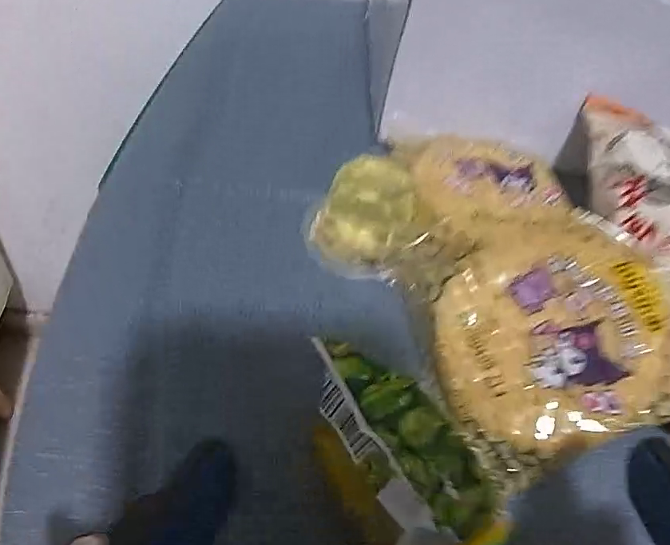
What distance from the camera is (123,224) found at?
186mm

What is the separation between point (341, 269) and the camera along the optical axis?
0.182m

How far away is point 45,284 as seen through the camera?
722mm

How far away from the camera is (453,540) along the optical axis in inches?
3.69

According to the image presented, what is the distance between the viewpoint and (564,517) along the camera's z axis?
0.124 metres

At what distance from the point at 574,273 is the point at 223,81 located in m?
0.223

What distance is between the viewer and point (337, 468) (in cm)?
11.9

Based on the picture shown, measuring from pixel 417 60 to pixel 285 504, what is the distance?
7.34 inches

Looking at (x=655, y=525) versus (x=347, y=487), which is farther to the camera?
(x=347, y=487)

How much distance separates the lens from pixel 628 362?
0.413 feet

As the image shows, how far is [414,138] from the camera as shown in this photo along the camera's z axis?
0.767ft

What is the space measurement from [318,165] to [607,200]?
0.426 ft

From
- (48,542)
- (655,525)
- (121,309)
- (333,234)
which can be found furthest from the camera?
(333,234)

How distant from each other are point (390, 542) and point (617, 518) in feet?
0.271

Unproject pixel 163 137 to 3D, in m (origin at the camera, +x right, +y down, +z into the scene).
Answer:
(-0.087, -0.066, 0.228)

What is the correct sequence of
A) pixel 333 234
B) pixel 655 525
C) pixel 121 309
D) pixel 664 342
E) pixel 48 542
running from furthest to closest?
pixel 333 234
pixel 121 309
pixel 664 342
pixel 48 542
pixel 655 525

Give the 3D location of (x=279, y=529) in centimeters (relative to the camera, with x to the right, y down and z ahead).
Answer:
(-1.8, 6.8, 11.9)

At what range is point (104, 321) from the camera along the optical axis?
6.11 inches

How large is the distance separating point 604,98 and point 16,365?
0.945m

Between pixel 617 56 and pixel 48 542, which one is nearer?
pixel 48 542

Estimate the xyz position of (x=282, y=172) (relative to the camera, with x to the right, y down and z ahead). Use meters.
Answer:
(-0.025, -0.045, 0.217)

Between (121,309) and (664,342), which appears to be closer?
(664,342)

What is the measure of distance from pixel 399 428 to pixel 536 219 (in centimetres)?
12.1
